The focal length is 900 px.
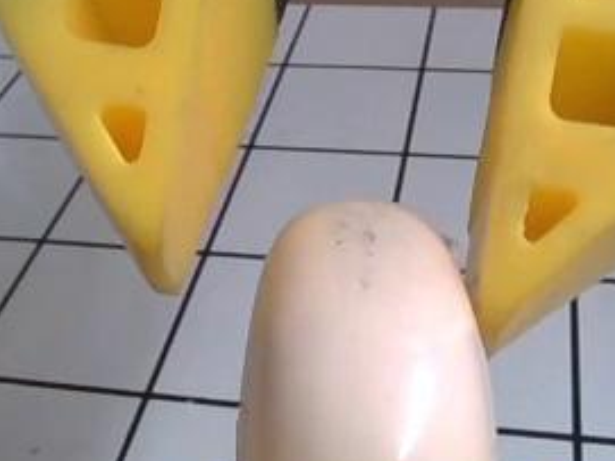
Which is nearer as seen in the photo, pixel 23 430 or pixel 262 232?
pixel 23 430

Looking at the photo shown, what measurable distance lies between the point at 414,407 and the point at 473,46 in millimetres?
606

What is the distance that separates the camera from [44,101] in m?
0.097

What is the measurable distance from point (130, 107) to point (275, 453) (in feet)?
0.141

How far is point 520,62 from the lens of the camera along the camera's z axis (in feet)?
0.301

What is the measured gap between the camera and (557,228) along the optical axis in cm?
9.1

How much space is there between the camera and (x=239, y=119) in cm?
12.5

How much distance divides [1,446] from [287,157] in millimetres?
242

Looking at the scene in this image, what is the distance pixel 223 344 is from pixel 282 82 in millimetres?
242

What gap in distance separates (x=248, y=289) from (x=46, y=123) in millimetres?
229

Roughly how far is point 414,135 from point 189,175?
1.578 feet

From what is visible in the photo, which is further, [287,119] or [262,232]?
[287,119]

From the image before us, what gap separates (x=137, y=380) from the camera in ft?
1.453

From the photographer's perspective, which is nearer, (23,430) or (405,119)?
(23,430)

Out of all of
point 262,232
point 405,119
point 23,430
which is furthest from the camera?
point 405,119

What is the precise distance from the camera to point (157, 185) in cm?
9.4

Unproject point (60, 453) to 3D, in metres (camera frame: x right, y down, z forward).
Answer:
(-0.112, 0.101, 0.415)

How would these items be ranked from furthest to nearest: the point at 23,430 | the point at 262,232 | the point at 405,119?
the point at 405,119 → the point at 262,232 → the point at 23,430

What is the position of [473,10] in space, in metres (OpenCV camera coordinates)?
(0.128, -0.170, 0.686)

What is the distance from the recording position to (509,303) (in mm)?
91

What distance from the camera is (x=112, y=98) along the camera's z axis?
9.5 centimetres

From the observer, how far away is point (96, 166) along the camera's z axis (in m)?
0.095

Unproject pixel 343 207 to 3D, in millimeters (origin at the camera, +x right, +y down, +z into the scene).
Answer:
(3, -2, 83)
